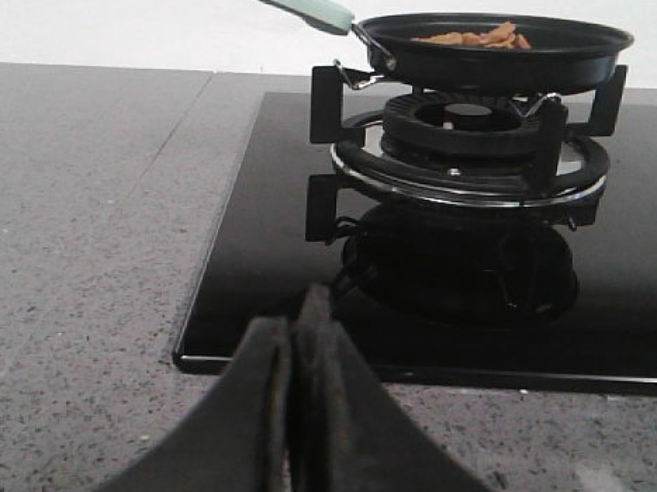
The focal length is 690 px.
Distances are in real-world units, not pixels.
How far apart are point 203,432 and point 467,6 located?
2.199ft

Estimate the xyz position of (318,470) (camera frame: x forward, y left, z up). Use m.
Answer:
(0.088, 0.001, -0.028)

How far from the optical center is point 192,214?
0.38 m

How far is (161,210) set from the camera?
383 mm

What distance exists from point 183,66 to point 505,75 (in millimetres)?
428

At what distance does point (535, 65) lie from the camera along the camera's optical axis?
35.9cm

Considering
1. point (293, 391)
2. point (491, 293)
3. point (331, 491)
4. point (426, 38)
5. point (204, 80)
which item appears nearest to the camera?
point (331, 491)

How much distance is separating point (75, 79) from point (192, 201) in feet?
1.07

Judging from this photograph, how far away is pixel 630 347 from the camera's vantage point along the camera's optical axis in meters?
0.28

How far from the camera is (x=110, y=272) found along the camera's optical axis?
1.038ft

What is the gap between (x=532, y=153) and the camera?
418mm

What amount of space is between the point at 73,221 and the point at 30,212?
28mm

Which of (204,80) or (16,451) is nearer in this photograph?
(16,451)

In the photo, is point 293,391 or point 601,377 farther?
point 601,377

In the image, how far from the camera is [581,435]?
9.26 inches

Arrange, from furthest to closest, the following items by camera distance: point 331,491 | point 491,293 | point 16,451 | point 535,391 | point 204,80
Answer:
point 204,80 → point 491,293 → point 535,391 → point 16,451 → point 331,491

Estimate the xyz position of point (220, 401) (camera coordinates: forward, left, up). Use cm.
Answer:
(8.9, 1.4, -2.0)

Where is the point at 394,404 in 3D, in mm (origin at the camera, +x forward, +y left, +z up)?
(92, -9, -21)

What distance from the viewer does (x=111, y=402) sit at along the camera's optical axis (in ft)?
0.77

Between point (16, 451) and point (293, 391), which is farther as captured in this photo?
point (16, 451)

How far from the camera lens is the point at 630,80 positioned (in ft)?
2.35

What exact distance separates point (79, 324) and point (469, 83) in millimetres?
232

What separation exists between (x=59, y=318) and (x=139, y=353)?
0.04m
